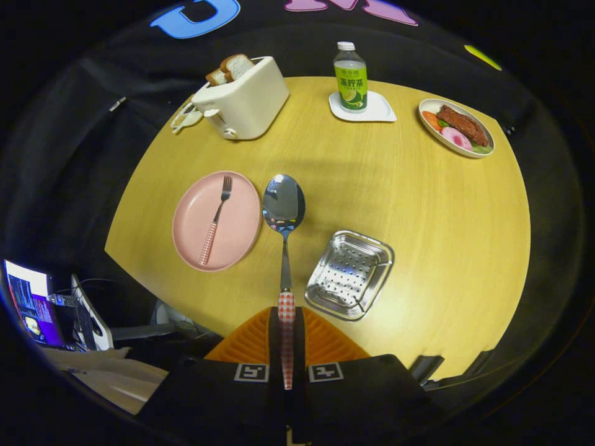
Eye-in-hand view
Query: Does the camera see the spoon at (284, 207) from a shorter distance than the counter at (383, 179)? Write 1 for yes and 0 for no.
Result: 1
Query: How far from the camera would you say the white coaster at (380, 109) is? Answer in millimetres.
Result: 349 mm.
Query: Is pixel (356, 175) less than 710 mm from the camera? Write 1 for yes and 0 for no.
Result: 1
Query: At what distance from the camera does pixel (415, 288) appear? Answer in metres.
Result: 0.249 m.
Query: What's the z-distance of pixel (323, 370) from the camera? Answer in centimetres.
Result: 5.9 cm.
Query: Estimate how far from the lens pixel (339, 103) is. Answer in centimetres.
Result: 37.7 cm.
